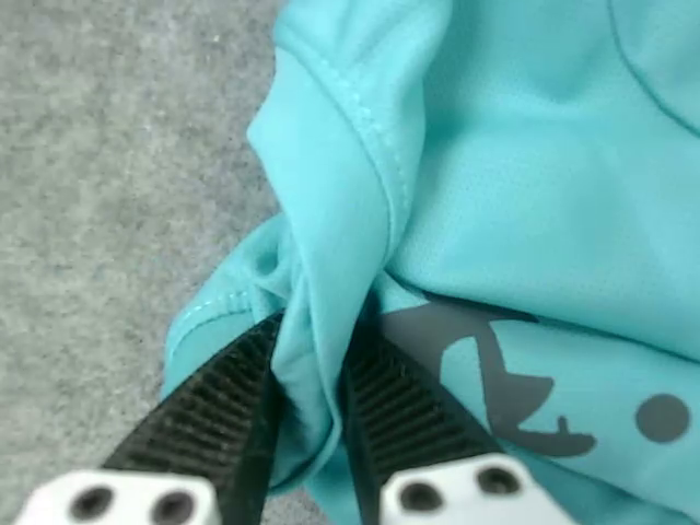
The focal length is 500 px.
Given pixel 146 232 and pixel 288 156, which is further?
pixel 146 232

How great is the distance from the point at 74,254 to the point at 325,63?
77 mm

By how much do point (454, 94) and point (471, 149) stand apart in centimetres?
1.4

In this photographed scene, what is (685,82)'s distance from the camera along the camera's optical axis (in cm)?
11.4

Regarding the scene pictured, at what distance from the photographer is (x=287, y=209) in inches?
3.84

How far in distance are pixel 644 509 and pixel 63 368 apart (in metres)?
0.149

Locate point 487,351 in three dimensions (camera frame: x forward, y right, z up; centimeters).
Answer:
(11.5, 3.3, -2.2)

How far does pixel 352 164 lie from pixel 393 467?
0.184 ft

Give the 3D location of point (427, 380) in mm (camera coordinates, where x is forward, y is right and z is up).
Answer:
(98, 16, -25)

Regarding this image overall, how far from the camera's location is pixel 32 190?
122mm

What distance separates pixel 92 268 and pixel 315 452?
7.1cm

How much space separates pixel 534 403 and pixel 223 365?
0.229 ft

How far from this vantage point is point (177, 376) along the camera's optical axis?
117mm

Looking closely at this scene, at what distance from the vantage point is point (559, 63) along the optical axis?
11.6 centimetres

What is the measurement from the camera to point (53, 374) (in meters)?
0.126

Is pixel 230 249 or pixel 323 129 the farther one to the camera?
pixel 230 249

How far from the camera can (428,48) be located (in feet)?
0.330

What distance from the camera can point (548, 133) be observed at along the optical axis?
116mm

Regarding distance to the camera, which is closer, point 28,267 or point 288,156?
point 288,156

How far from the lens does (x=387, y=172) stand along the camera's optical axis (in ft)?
0.333

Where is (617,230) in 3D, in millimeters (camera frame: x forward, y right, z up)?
(114, 62, 6)
